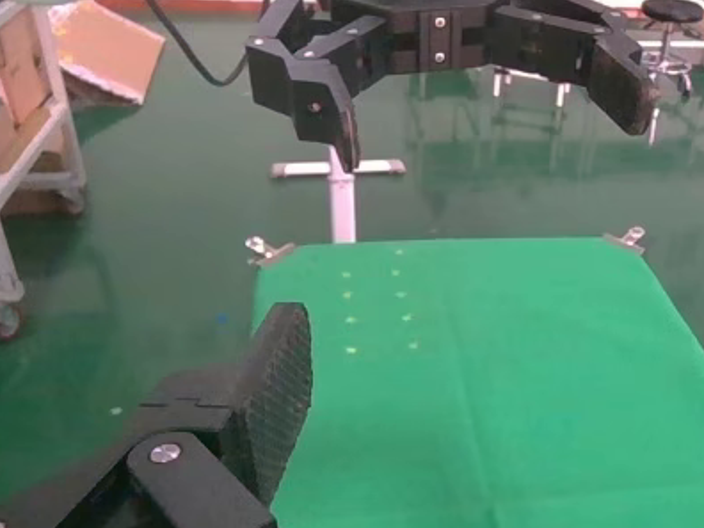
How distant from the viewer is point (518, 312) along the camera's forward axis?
1.01 m

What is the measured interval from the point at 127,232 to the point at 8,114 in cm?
48.0

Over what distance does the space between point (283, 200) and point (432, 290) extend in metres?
1.46

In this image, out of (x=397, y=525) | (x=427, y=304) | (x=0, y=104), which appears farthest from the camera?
(x=0, y=104)

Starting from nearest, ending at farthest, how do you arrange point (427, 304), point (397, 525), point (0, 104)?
point (397, 525) → point (427, 304) → point (0, 104)

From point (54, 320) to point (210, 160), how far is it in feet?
2.95

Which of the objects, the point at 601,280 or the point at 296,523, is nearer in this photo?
the point at 296,523

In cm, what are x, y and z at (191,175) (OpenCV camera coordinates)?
(-49.6, -28.4, 265.2)

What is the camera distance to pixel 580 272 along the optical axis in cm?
106.9

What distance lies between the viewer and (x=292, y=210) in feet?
7.92

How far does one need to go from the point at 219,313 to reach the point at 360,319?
3.324 ft

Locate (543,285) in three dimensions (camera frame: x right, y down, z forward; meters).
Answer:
(0.266, 0.029, 1.054)

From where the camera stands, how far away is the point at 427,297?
1053 mm

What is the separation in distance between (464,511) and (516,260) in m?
0.47

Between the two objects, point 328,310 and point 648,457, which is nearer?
point 648,457

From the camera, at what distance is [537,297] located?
1.03 m

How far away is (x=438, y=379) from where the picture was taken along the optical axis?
90.6 cm

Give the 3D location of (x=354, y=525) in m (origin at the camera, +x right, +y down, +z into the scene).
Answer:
(0.005, 0.247, 0.740)

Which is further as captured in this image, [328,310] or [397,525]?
[328,310]

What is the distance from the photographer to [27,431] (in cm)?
168.7

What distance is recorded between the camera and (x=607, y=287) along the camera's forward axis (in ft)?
3.39

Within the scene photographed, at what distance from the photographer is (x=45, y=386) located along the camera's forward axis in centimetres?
179.8

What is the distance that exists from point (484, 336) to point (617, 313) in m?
0.18
